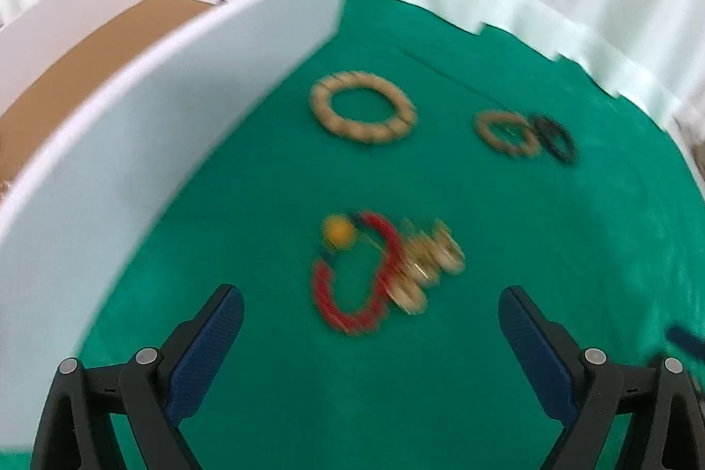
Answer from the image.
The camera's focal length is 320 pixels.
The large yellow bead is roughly 2 centimetres across.
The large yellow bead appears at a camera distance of 20 centimetres.
